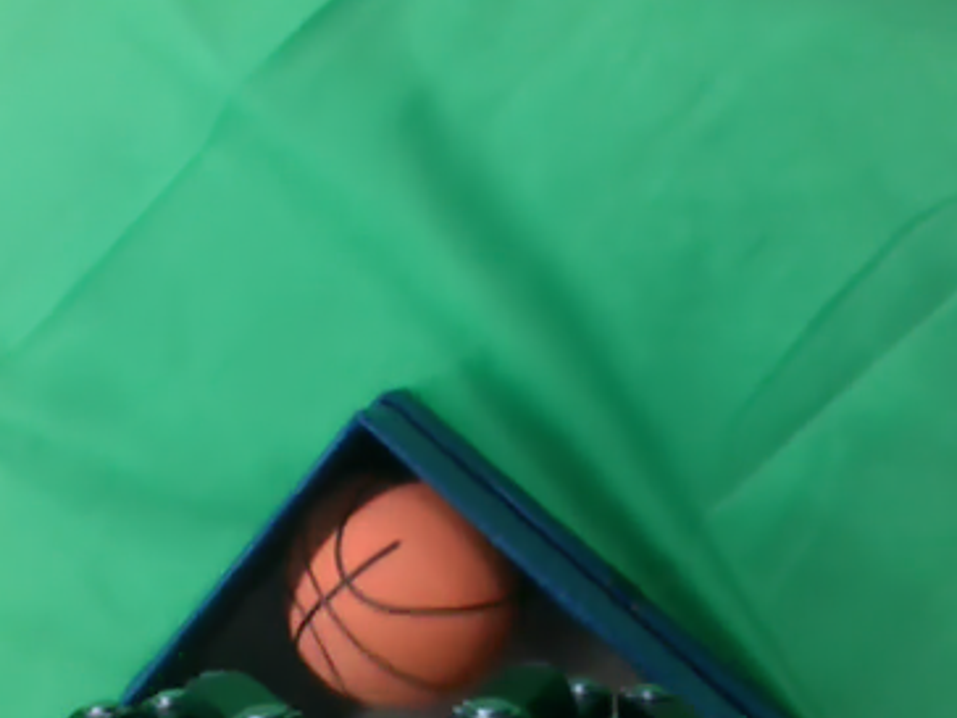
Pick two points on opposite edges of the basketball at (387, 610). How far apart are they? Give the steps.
Actual size ≈ 5.4 cm
Edges: (304, 656), (495, 551)
Size in pixels = √((495 - 304)² + (656 - 551)²) = 218 px
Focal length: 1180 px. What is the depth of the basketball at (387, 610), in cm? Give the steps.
Depth = focal length × actual size / size in pixels = 1180 × 5.4 / 218 = 29.2 cm
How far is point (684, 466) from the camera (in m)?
0.33
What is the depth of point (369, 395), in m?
0.34
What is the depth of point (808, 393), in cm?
32.8
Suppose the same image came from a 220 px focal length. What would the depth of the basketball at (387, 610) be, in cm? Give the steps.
Depth = focal length × actual size / size in pixels = 220 × 5.4 / 218 = 5.4 cm
